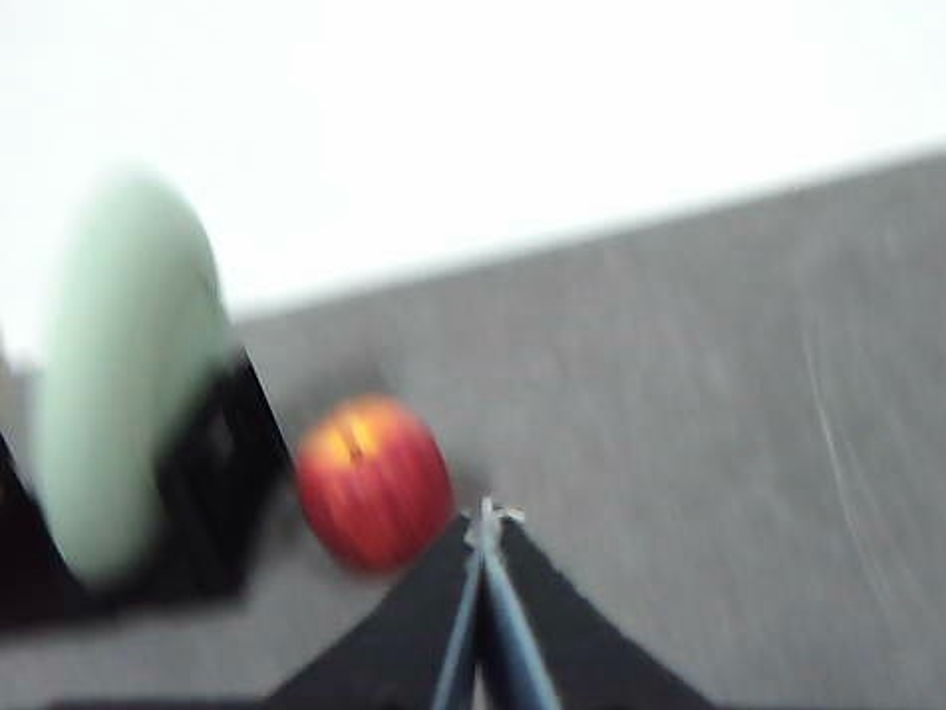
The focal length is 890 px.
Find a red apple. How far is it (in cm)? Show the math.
Position in the image: (378, 500)
Endpoints: (306, 517), (438, 451)
Size in pixels = sqrt((438 - 306)**2 + (517 - 451)**2) = 148 px
Real size ~ 6.8 cm
Distance = focal length * real size / size in pixels = 890 * 6.8 / 148 = 40.9 cm
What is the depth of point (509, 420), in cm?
53.6
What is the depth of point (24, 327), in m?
0.83
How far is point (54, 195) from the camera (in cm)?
77.3
